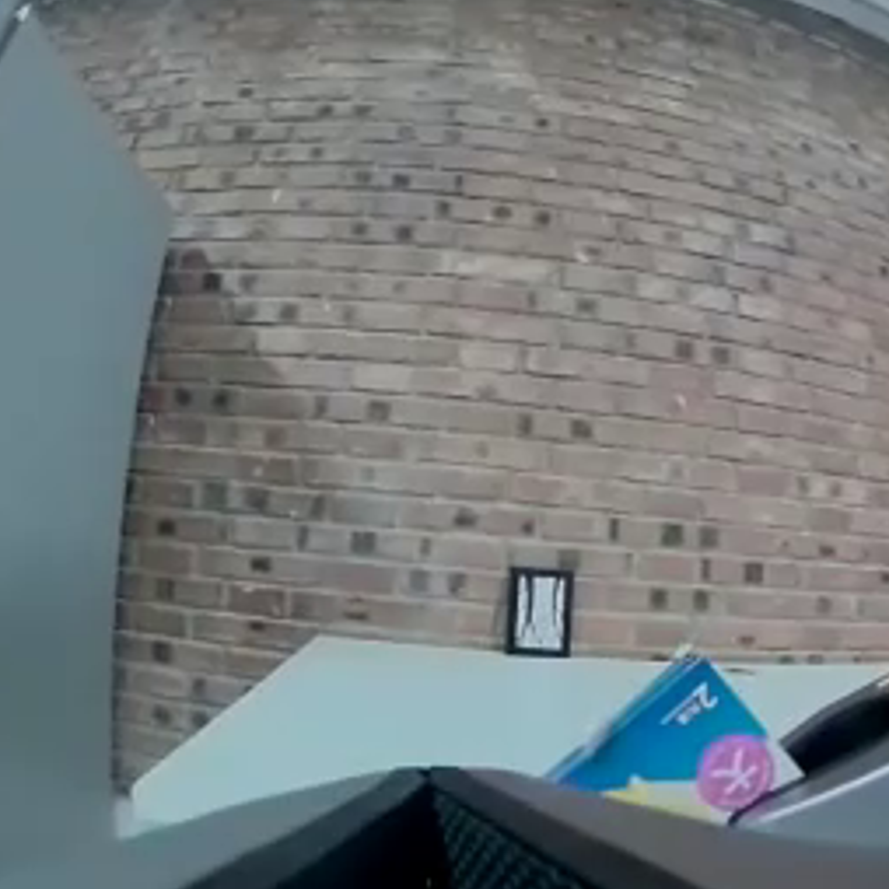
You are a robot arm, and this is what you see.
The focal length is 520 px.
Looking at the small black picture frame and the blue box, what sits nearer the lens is the blue box.
